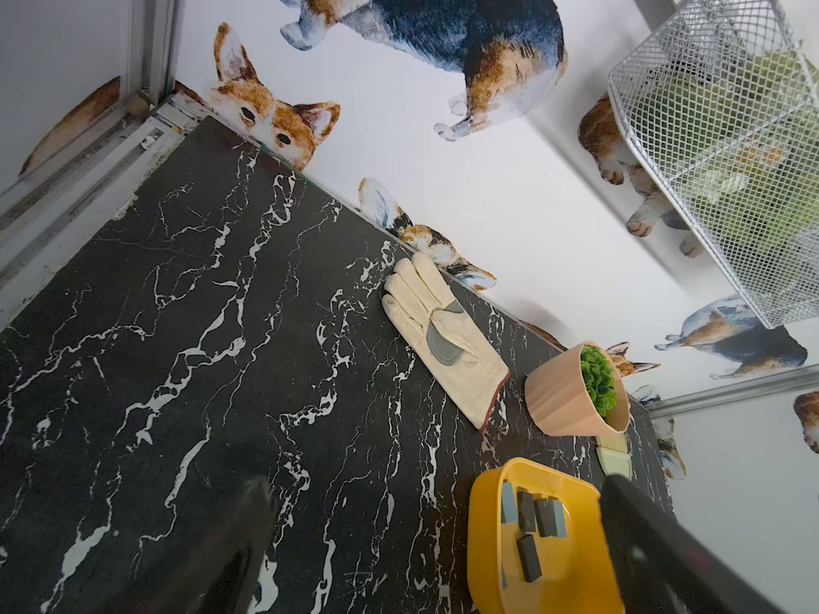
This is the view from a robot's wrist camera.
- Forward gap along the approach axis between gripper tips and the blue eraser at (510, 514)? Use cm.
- I'd say 22.4 centimetres.
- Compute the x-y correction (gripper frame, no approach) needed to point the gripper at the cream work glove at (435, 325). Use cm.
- It's 0.7 centimetres left and 17.1 centimetres down in the gripper's frame.
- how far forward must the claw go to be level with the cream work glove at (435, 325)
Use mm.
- 373 millimetres forward.
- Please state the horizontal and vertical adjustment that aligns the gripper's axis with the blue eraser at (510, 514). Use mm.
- The in-plane displacement from the gripper axis to the blue eraser at (510, 514) amounts to 94 millimetres right and 357 millimetres down.
